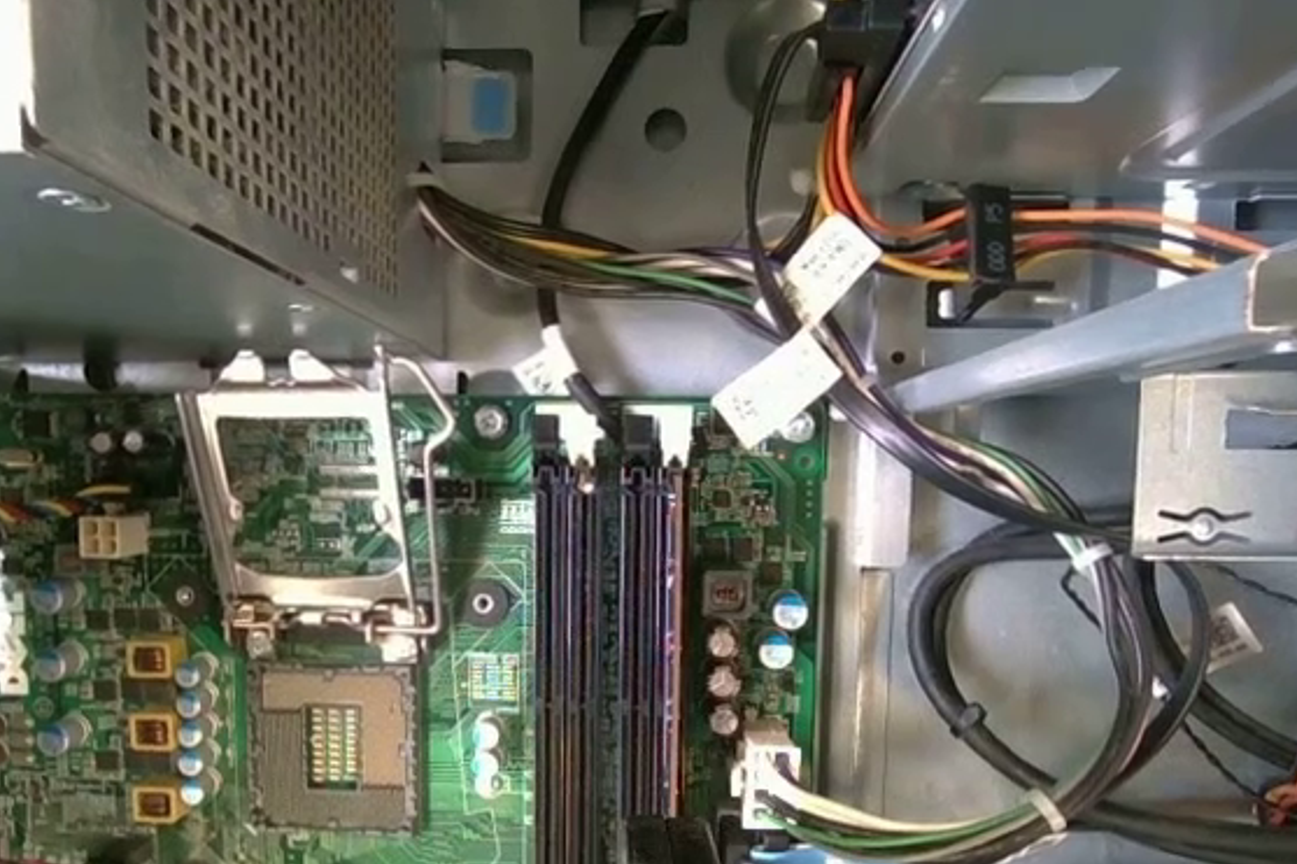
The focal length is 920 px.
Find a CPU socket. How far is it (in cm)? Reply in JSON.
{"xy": [334, 748], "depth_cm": 22.9}
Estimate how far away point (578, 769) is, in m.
0.221
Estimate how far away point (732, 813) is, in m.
0.211
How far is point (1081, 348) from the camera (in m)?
0.114
